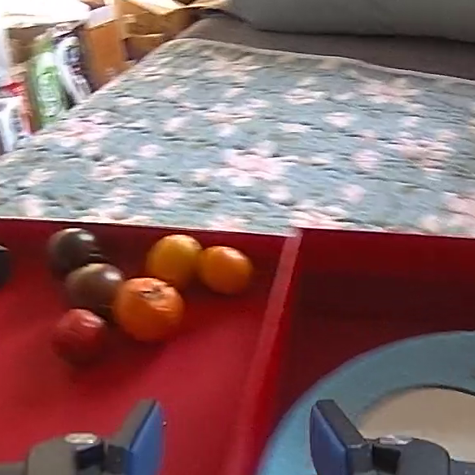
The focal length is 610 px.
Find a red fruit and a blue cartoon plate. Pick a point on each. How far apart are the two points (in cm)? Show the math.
Red fruit: pixel (78, 333), depth ~ 34.3 cm
Blue cartoon plate: pixel (472, 392), depth ~ 29.5 cm
Gap in the image plane ~ 21.6 cm
Depth gap = 34.3 - 29.5 = 4.8 cm
Straight-line distance = sqrt(gap in the image plane**2 + depth gap**2) = sqrt(21.6**2 + 4.8**2) = 22.1 cm
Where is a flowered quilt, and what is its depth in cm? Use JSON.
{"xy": [214, 134], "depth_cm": 58.1}
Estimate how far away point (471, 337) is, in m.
0.30
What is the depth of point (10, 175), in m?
0.55
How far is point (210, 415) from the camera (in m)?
0.32
